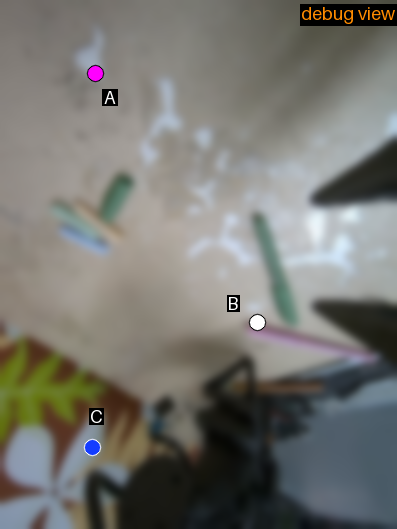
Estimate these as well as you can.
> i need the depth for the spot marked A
16.8 centimeters
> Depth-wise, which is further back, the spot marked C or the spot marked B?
the spot marked C
